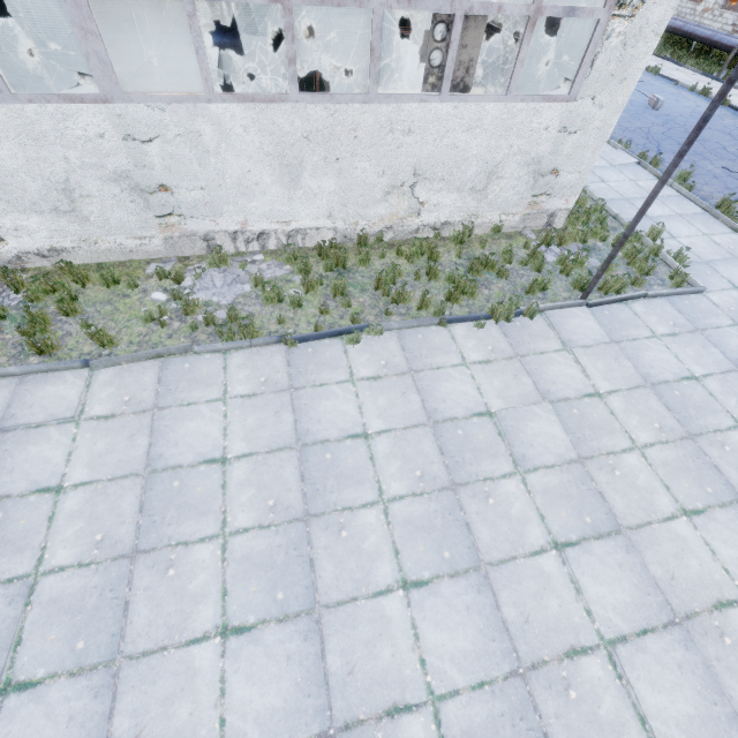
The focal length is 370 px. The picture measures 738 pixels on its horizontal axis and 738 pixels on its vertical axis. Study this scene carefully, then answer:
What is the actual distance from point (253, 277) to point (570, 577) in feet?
22.3

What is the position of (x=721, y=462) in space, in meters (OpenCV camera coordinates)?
(5.28, 1.41, 5.54)

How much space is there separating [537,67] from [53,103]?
10.3m

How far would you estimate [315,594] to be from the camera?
4.17 meters

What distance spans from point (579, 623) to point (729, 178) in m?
15.2

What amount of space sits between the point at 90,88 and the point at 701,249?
15.8m

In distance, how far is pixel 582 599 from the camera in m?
4.31

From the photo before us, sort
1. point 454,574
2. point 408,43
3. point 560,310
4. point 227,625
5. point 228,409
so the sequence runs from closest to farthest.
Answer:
point 227,625 → point 454,574 → point 228,409 → point 560,310 → point 408,43

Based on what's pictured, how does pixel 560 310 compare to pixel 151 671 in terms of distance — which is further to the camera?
pixel 560 310

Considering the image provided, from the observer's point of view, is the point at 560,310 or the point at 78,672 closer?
the point at 78,672

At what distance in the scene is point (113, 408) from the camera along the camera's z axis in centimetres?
544

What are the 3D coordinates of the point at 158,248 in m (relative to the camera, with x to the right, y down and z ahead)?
(-4.28, -2.45, 7.50)

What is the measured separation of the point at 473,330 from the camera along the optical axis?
6.93 m

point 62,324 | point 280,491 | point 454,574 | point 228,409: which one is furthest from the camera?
point 62,324

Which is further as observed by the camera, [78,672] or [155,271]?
[155,271]

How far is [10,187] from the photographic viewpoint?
612 cm

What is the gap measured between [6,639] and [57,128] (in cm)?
681

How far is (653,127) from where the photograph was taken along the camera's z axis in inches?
573

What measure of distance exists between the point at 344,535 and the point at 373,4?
24.4 feet

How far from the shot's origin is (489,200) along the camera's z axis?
27.3ft

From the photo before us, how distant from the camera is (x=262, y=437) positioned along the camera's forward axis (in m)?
5.30

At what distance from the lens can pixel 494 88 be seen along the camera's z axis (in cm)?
1105

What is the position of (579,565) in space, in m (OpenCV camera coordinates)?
(2.56, 2.39, 4.48)
